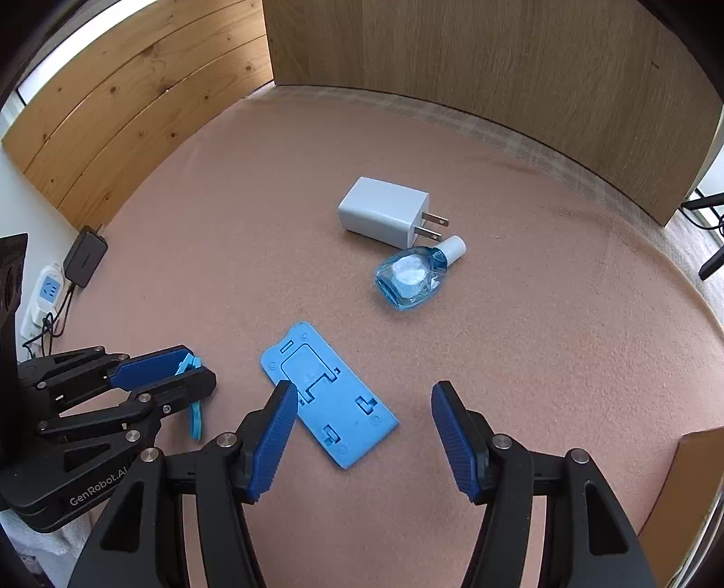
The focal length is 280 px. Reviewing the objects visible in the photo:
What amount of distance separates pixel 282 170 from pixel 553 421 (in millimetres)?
273

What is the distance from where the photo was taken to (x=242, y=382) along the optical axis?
0.497 ft

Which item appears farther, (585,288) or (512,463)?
(585,288)

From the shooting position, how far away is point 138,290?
0.635 ft

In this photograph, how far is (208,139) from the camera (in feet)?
0.893

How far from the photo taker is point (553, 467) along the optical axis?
0.061m

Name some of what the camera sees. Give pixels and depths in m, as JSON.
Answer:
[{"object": "white charger", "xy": [385, 212], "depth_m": 0.153}, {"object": "blue bottle", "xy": [409, 276], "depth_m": 0.148}, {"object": "blue flat stand", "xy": [327, 393], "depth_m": 0.137}, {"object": "tabletop", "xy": [565, 339], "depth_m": 0.133}]

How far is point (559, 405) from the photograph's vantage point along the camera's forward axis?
0.121 metres

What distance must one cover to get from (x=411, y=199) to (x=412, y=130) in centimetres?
12.2

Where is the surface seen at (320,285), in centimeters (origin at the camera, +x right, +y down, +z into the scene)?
(-2.6, -1.7, 16.8)

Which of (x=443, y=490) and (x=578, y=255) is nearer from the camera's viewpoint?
(x=443, y=490)

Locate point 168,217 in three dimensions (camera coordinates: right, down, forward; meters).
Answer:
(-0.199, -0.099, 0.223)

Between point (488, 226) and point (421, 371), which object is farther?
point (488, 226)

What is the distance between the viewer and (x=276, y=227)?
0.191m

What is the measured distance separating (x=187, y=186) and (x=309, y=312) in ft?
0.736

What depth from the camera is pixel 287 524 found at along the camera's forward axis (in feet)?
0.387

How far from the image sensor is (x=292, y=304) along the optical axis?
6.51 inches

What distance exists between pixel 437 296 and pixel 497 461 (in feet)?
0.337
